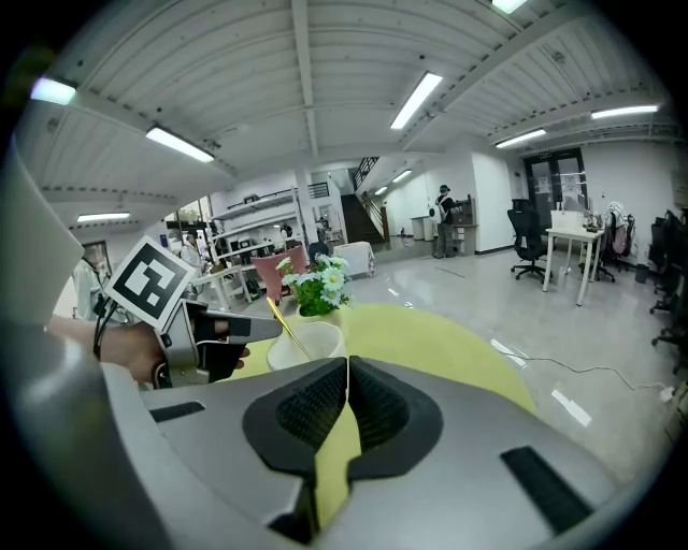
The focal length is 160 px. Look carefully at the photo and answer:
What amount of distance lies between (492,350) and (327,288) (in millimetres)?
326

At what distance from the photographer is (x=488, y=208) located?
122.12 inches

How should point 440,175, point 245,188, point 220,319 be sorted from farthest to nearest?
point 245,188 > point 440,175 > point 220,319

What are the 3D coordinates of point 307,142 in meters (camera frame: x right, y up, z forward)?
(-0.869, 2.922, 2.848)

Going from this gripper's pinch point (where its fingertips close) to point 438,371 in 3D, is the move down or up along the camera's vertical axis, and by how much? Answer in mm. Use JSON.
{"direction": "down", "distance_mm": 110}

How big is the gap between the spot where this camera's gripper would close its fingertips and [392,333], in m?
0.295

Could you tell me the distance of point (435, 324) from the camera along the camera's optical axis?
0.357 metres

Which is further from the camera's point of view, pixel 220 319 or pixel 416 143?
pixel 416 143

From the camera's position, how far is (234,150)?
2.334m

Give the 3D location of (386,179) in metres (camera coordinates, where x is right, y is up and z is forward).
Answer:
(1.304, 3.391, 5.042)

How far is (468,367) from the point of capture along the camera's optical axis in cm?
22.6

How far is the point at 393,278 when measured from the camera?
3014 mm

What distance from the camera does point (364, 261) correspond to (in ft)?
10.080

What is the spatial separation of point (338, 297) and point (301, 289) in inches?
3.07

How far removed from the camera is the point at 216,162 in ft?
7.640

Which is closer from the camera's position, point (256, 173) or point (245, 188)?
point (256, 173)

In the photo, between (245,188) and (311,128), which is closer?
(311,128)

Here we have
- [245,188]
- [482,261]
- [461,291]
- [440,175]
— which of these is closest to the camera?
[461,291]

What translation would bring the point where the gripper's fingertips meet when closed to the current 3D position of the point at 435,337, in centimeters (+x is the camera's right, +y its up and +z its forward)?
(19.6, -7.6, 21.1)

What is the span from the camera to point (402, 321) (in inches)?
15.79

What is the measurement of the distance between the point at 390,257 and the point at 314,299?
14.150ft

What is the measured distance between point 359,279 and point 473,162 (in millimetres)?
3926

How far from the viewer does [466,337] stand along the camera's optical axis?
0.288 m

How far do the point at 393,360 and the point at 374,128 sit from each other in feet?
13.370

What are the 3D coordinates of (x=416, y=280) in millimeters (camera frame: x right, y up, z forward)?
(1186, -45, 2724)

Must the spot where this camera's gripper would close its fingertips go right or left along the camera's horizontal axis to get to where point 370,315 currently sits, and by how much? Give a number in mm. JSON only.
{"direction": "right", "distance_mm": 69}

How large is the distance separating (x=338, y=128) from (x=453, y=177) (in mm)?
3145
